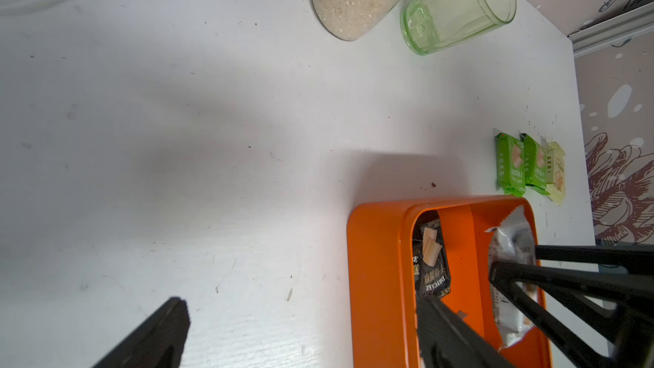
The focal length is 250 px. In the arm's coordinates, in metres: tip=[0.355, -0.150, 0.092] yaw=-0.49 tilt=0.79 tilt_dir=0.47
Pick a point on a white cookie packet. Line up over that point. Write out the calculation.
White cookie packet: pixel (510, 252)
Spot straight below the gripper: (243, 265)
Offset right in the image ≈ 0.184 m
Offset up in the image ≈ 0.002 m
Image right, in the arm's axes = (cos(yaw), sin(yaw)) = (cos(-0.49), sin(-0.49)) = (0.882, -0.471)
Image up, in the arm's axes = (-sin(yaw), cos(yaw)) = (0.471, 0.882)
Move = offset right × image right + offset up × image up = 0.184 × (0.882, -0.471) + 0.002 × (0.471, 0.882) = (0.163, -0.085) m
New position = tip + move = (0.355, -0.150) + (0.163, -0.085) = (0.518, -0.235) m
Distance to move = √(0.163² + (-0.085)²) = 0.184 m
Lined up already (within 0.02 m)? 0.184 ≥ 0.02, so no
